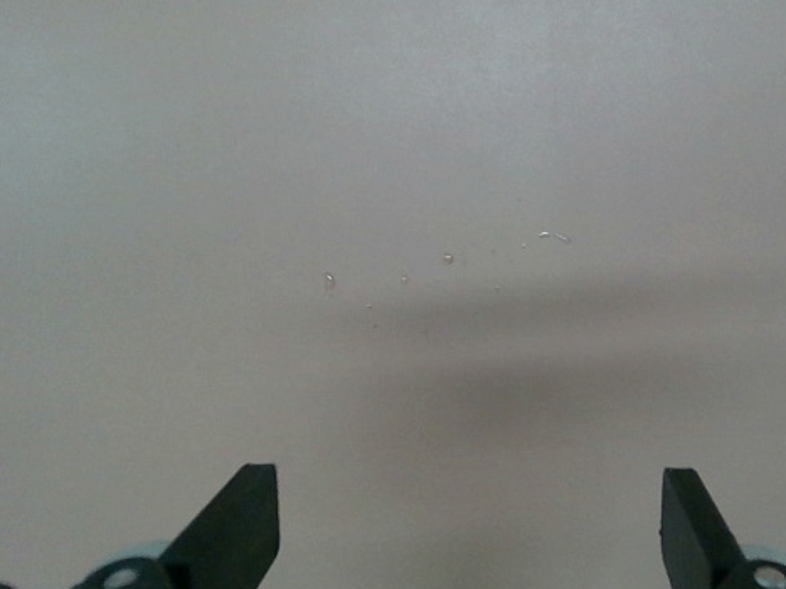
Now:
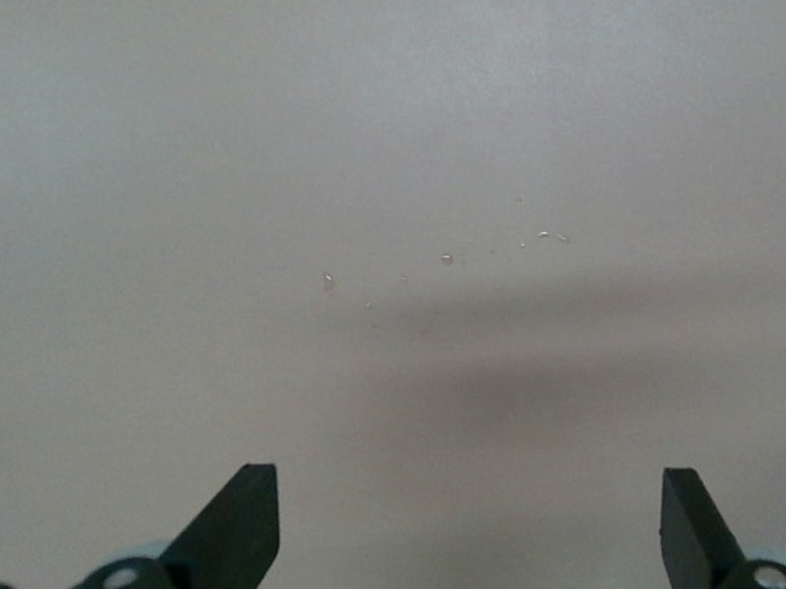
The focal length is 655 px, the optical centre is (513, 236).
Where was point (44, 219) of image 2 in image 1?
[44, 219]
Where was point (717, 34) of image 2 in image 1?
[718, 34]
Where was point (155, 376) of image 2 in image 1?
[155, 376]
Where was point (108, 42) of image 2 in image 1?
[109, 42]
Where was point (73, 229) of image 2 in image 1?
[73, 229]
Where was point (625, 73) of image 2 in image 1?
[626, 73]
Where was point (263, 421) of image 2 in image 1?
[263, 421]
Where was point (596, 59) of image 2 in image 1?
[597, 60]
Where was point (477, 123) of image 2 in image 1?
[478, 123]
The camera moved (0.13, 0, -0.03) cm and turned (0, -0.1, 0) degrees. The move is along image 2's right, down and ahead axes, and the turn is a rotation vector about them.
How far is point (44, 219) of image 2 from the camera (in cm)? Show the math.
In image 1: (44, 219)
Lens distortion: small
With the camera's turn undone = (44, 219) rotated by (0, 0.1, 0) degrees = (46, 219)
Disparity in x = 46 − 44 = 2 px, too small to triangulate
Depth by eye ≈ 55.9 cm
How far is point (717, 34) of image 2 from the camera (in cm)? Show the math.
In image 1: (718, 34)
Lens distortion: small
With the camera's turn undone = (718, 34) rotated by (0, 0.1, 0) degrees = (719, 34)
Disparity in x = 719 − 717 = 2 px, too small to triangulate
Depth by eye ≈ 51.3 cm
